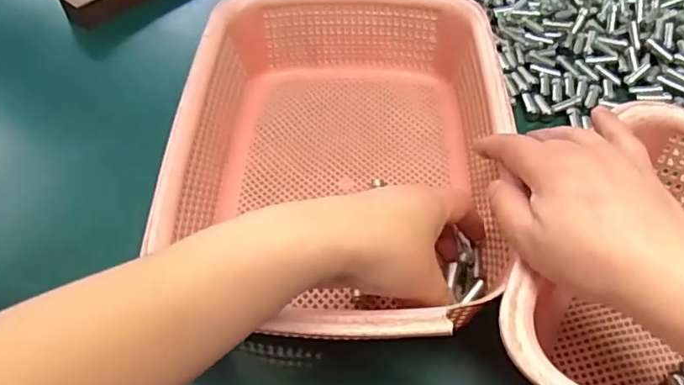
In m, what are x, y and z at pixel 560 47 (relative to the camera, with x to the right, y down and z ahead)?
(0.199, -0.132, 0.512)

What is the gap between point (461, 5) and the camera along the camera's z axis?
43.2 cm

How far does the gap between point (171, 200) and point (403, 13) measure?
24.4cm

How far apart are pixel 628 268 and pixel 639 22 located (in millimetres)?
345

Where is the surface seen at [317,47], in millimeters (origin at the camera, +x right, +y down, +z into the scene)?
(-21, -123, 485)

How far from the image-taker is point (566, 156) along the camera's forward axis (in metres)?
0.292

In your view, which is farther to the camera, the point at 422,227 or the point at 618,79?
the point at 618,79

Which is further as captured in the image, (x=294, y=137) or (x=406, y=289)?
(x=294, y=137)

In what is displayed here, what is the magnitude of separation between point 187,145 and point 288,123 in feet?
0.397

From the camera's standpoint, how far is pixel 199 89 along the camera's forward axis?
1.263ft

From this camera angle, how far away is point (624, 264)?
0.250 m

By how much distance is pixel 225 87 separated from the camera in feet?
1.414

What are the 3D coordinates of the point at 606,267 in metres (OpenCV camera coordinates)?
(0.119, 0.034, 0.255)

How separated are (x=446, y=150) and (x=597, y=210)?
17.5 centimetres

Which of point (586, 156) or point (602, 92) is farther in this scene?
point (602, 92)

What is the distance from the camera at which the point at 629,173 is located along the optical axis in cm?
28.0

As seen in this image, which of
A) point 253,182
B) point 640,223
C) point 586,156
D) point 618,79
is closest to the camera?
point 640,223

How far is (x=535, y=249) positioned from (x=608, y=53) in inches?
11.85

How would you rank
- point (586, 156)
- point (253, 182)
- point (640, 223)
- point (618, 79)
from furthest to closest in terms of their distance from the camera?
point (618, 79) → point (253, 182) → point (586, 156) → point (640, 223)

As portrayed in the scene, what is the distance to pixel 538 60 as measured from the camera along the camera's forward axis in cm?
49.6

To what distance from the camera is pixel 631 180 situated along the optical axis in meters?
0.278

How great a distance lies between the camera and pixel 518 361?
0.268 m

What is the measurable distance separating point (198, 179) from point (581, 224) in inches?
9.19
